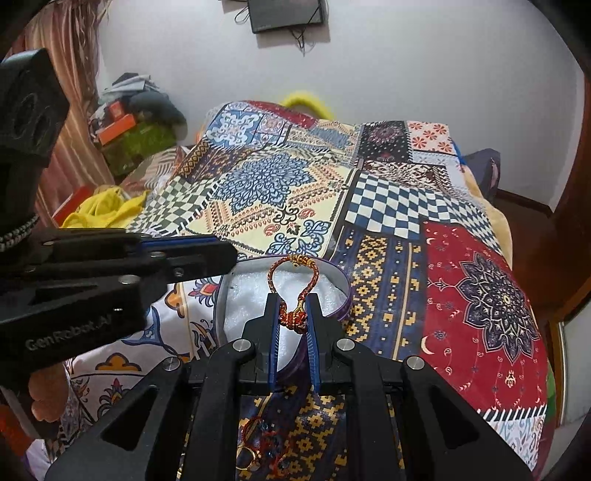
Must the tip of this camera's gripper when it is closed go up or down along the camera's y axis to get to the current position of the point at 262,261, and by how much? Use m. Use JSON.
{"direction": "up", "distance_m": 0.023}

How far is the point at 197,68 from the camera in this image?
106.6cm

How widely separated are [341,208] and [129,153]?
5.114 feet

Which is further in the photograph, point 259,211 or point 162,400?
point 259,211

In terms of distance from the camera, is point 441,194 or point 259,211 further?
point 441,194

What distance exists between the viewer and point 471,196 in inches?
13.63

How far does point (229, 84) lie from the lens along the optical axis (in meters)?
1.131

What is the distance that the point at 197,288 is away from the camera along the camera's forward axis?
0.202m

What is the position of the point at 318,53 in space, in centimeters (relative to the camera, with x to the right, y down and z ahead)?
(16.3, -101.0, 88.9)

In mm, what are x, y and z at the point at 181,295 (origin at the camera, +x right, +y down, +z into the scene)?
(-101, 47, 196)

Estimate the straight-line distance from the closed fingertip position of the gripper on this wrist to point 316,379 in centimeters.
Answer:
6.4

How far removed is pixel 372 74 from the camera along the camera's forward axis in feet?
2.919

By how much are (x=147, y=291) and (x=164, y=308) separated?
143 millimetres

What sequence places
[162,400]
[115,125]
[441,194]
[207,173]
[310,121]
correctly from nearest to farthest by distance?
[162,400] < [441,194] < [207,173] < [310,121] < [115,125]

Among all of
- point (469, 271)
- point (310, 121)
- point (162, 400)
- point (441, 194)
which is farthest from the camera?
point (310, 121)

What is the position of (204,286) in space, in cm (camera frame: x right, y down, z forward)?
(-7.9, 3.9, 20.4)

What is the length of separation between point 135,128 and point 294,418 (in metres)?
1.670

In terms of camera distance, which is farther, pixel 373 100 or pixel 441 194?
pixel 373 100

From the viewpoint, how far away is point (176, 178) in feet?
1.432

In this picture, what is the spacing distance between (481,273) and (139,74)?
6.789ft

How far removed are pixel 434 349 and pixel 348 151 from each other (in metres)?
0.509

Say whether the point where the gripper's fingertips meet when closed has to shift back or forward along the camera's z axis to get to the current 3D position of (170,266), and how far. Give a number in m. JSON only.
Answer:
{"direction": "back", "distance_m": 0.040}

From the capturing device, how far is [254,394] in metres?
0.065

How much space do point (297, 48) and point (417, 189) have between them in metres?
1.168

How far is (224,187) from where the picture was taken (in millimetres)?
290

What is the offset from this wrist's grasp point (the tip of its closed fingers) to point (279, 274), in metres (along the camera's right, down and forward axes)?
(-0.009, -0.012, 0.058)

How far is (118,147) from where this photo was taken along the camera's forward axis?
1.132 m
